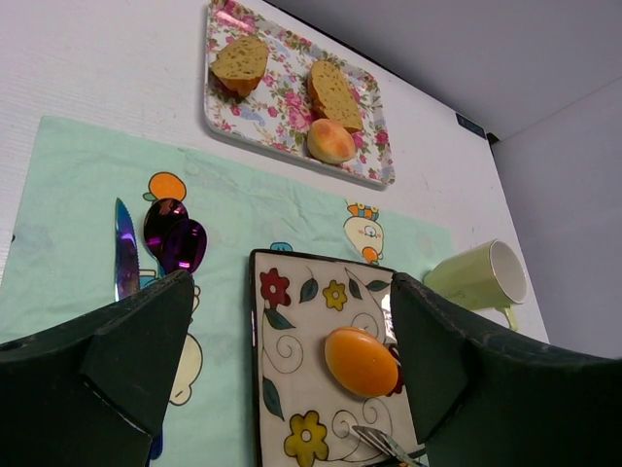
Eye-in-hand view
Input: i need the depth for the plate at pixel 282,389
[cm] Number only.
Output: 34.9
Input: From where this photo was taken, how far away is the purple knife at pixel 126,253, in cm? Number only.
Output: 32.2
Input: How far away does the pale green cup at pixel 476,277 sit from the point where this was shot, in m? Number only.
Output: 0.461
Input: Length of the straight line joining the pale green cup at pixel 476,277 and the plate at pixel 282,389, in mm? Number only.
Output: 271
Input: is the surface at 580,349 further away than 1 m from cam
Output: no
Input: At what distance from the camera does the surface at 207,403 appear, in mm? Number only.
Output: 318
